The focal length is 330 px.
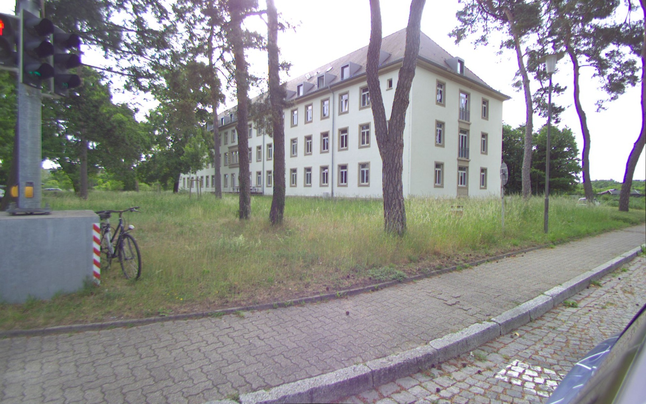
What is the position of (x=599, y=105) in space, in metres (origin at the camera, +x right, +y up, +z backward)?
(21.03, 6.67, -25.04)

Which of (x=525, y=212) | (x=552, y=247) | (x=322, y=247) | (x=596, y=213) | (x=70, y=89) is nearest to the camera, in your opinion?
(x=70, y=89)

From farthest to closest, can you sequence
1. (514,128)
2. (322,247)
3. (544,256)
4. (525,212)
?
(514,128), (525,212), (544,256), (322,247)

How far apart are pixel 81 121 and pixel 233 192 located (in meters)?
35.4

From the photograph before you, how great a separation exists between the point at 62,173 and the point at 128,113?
1337 inches

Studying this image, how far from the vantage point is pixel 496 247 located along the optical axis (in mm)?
7778

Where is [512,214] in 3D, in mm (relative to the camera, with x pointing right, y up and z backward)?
(6150, -504, -10597)

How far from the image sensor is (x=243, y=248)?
695 centimetres

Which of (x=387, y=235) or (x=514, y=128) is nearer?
(x=387, y=235)

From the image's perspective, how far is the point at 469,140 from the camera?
32755mm

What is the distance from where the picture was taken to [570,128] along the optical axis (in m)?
67.1

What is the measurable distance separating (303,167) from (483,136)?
63.6ft

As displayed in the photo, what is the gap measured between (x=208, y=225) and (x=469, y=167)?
93.5 feet

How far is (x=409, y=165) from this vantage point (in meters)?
27.2

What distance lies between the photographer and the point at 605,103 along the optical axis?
25076mm

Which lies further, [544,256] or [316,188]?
[316,188]

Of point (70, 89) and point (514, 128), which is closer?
point (70, 89)

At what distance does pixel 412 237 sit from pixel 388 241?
508 mm

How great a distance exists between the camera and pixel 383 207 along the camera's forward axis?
7.35m

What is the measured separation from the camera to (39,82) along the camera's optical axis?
13.6 ft

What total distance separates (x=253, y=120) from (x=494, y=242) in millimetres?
6390

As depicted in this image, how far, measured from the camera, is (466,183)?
32803 millimetres

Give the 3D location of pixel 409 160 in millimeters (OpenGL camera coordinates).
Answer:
(7384, 2964, -27166)
